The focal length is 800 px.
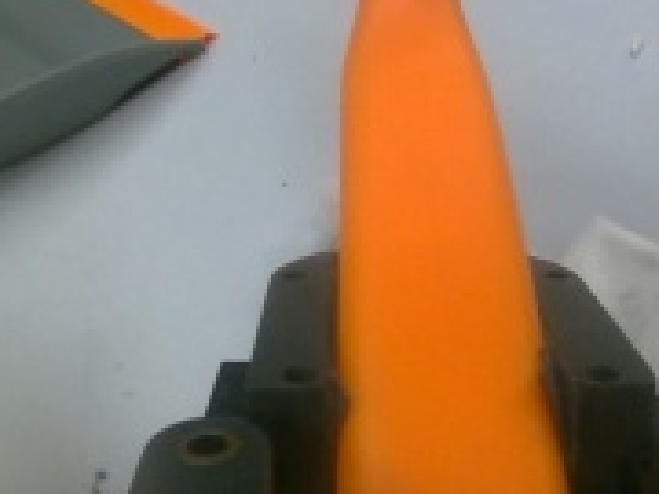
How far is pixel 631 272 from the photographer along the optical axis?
0.162 metres

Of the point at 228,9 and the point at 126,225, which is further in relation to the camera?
the point at 228,9

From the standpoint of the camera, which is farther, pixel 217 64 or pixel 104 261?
pixel 217 64

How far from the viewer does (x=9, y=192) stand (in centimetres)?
23.2

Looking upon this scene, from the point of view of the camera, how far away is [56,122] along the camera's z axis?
9.20 inches

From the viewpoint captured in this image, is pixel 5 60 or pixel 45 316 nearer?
pixel 45 316

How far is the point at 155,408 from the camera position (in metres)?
0.172

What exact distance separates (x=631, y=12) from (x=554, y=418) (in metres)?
0.162

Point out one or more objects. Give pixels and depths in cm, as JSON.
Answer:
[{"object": "brush handle", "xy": [437, 290], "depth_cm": 8.7}]

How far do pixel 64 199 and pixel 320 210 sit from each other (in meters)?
0.077

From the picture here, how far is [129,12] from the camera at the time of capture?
26.7cm

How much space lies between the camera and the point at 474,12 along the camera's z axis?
227 mm

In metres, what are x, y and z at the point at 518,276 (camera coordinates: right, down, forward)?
(0.021, 0.003, 0.089)

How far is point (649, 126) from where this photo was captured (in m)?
0.184

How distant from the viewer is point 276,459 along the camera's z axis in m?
0.079

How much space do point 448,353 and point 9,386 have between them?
13.7 cm

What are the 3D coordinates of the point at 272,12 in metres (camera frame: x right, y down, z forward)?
(-0.018, -0.073, 0.253)
